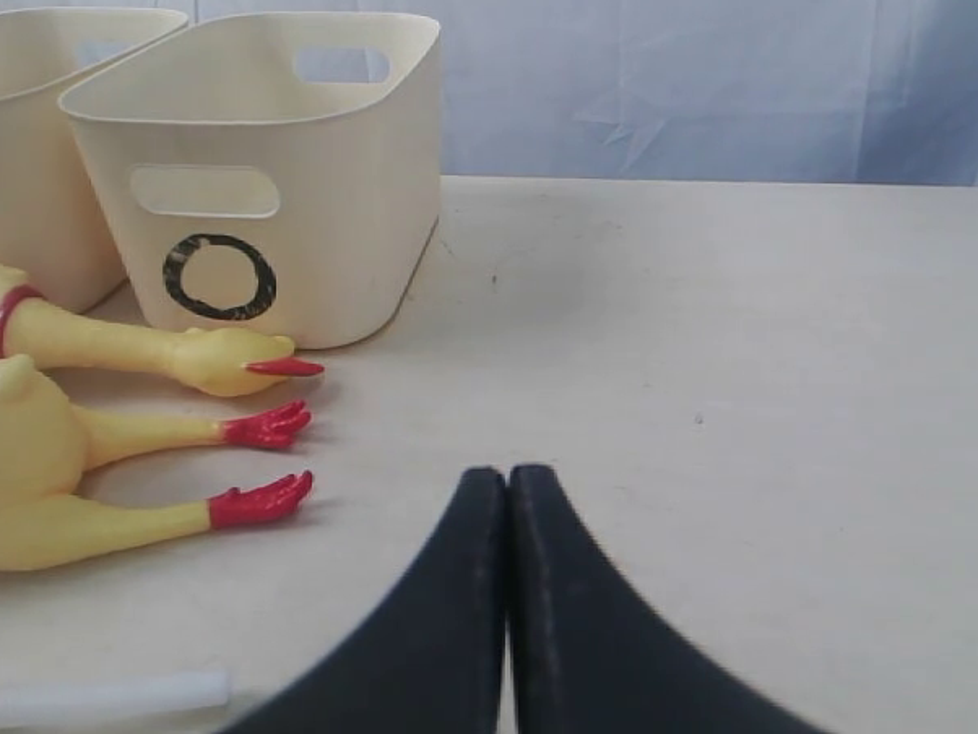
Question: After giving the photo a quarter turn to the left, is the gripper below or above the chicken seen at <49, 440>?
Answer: above

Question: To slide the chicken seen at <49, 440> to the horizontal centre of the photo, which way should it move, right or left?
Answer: right

